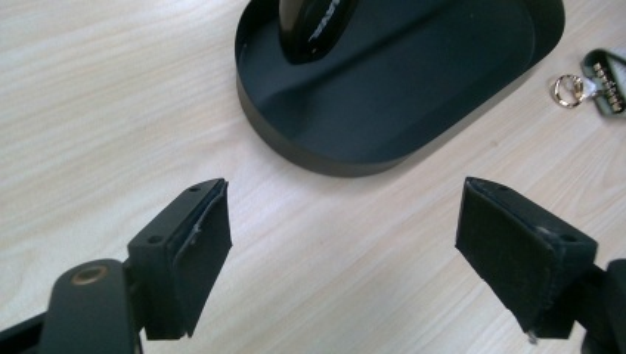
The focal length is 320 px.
So how far is the point at [394, 62] from the point at [606, 239], in millimetres?
209 mm.
So how far is the point at [579, 314] from the point at [533, 127], in millimetres?
244 mm.
So how far is the point at [585, 245] from the point at [204, 146], in millimetres?
190 mm.
Estimate depth: the point at [579, 314]. I need it in millimetres.
66 mm.
What's the camera depth reading for the point at [204, 146], in millimetres?
204 mm.
